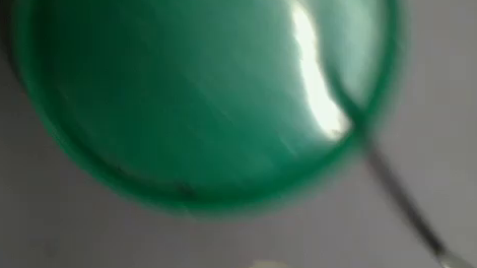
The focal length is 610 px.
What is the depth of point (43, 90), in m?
0.154
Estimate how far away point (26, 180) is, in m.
0.170
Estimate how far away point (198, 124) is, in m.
0.160
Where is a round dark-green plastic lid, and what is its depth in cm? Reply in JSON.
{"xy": [183, 20], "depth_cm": 14.7}
